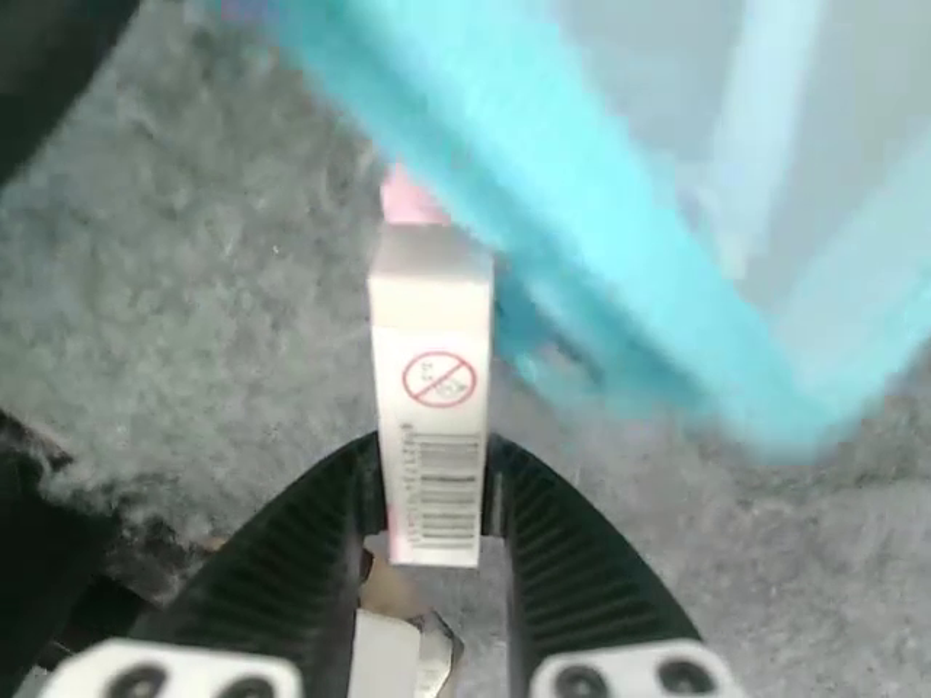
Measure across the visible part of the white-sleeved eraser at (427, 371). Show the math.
Actual span ≈ 1.8 cm
Edges: (374, 371), (489, 371)
Span in pixels = 489 − 374 = 115 px
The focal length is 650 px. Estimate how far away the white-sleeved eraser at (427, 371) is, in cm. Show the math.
Distance from the camera = focal length × actual span ÷ span in pixels = 650 × 1.8 ÷ 115 = 10.2 cm
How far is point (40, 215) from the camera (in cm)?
18.9
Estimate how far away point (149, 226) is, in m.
0.188
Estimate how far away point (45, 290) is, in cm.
20.1
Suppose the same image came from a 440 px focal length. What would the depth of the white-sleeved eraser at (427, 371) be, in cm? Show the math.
Distance from the camera = focal length × actual span ÷ span in pixels = 440 × 1.8 ÷ 115 = 6.9 cm
